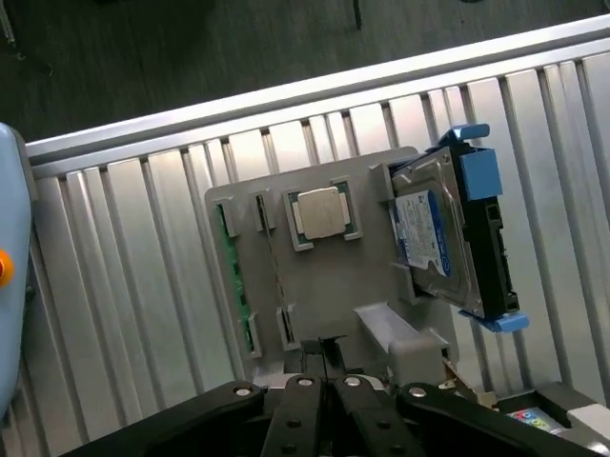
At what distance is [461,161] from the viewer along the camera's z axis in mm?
206

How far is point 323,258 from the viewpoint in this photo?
0.357m

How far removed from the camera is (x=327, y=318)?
358 millimetres

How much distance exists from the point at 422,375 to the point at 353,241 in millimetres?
158

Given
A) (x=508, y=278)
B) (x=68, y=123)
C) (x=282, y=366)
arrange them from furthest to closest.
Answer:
(x=68, y=123), (x=282, y=366), (x=508, y=278)

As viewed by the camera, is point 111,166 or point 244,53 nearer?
point 111,166

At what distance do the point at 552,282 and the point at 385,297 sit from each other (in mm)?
171

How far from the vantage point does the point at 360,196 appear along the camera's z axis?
35.8cm

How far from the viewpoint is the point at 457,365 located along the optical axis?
0.371m

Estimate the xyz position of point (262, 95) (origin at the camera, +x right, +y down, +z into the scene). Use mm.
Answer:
(-40, -133, 362)

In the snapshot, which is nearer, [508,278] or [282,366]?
[508,278]

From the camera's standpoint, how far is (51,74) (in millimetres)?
1171

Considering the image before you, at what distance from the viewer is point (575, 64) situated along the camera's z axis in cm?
37.3

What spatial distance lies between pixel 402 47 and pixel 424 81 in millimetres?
988

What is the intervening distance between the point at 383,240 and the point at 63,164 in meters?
0.315

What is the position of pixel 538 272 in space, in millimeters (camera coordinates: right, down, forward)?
(233, 40, 371)

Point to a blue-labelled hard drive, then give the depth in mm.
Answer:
[442, 239], 243 mm

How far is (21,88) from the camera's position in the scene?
1166mm
